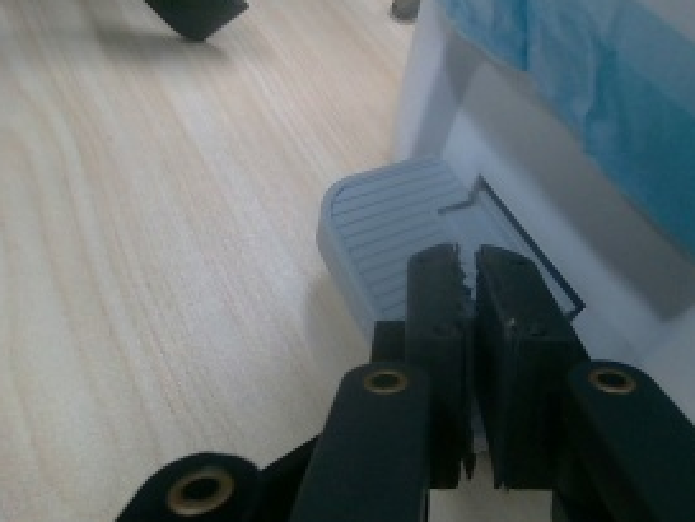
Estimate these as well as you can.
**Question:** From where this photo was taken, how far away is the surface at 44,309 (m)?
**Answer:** about 0.129 m

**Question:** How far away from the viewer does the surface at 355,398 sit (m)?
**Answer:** about 0.065 m

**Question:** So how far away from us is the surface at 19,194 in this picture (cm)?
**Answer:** about 14.7 cm

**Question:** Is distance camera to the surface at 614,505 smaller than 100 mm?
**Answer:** yes

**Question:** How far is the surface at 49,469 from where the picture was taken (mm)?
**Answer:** about 110 mm

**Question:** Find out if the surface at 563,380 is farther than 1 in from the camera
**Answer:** yes

